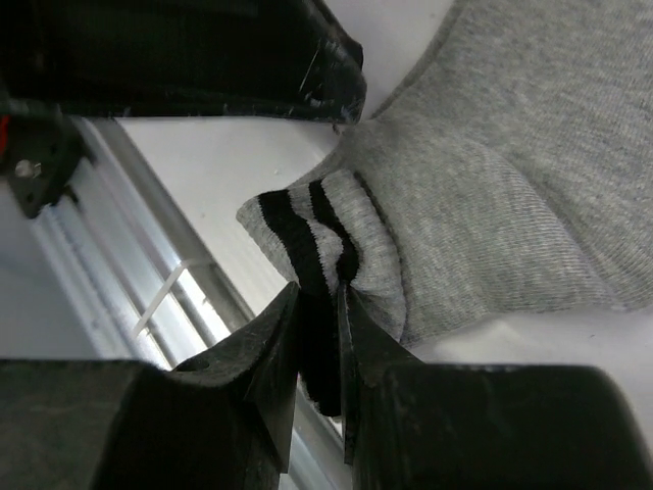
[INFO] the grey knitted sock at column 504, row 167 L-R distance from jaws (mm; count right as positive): +55
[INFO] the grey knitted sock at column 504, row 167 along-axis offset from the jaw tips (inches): 0.4
